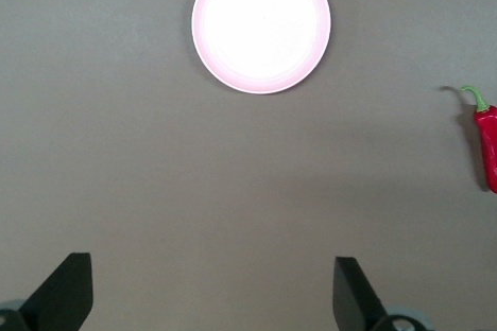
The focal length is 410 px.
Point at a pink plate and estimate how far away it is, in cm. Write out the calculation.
Position in the image: (261, 22)
Endpoints: (191, 23), (330, 23)
Span in the image = 330 - 191 = 139 px
Physical span ≈ 20.0 cm
Distance = focal length × physical span / span in the image = 410 × 20.0 / 139 = 59.0 cm
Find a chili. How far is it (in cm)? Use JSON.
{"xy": [495, 144], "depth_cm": 59.0}
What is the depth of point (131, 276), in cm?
66.6
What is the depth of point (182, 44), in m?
0.616
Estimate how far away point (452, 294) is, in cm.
65.4
